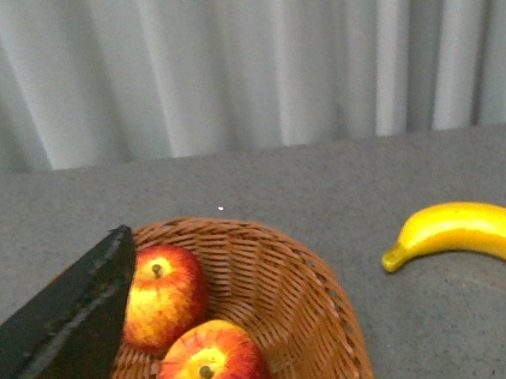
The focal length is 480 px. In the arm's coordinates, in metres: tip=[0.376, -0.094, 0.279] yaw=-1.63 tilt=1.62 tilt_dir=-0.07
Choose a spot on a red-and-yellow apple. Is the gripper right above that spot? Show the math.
Red-and-yellow apple: pixel (214, 371)
Going straight down, the gripper lands: below the image
Error right in the image ≈ -0.057 m
Error up in the image ≈ 0.106 m
Image right, in the arm's axes = (cos(yaw), sin(yaw)) = (cos(-1.63), sin(-1.63)) = (-0.059, -0.998)
Image up, in the arm's axes = (-sin(yaw), cos(yaw)) = (0.998, -0.059)
Move = error right × image right + error up × image up = -0.057 × (-0.059, -0.998) + 0.106 × (0.998, -0.059) = (0.109, 0.051) m
Goal = tip + move = (0.376, -0.094) + (0.109, 0.051) = (0.485, -0.043) m
Length of the move = √(0.109² + 0.051²) = 0.120 m
Lined up (within 0.02 m)? 0.120 ≥ 0.02, so no
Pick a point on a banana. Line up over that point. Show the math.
Banana: pixel (475, 227)
Going straight down, the gripper lands: below the image
Error right in the image ≈ 0.152 m
Error up in the image ≈ 0.251 m
Image right, in the arm's axes = (cos(yaw), sin(yaw)) = (cos(-1.63), sin(-1.63)) = (-0.059, -0.998)
Image up, in the arm's axes = (-sin(yaw), cos(yaw)) = (0.998, -0.059)
Move = error right × image right + error up × image up = 0.152 × (-0.059, -0.998) + 0.251 × (0.998, -0.059) = (0.242, -0.167) m
Goal = tip + move = (0.376, -0.094) + (0.242, -0.167) = (0.618, -0.261) m
Length of the move = √(0.242² + (-0.167)²) = 0.294 m
Lined up to begin with (within 0.02 m)? 0.294 ≥ 0.02, so no
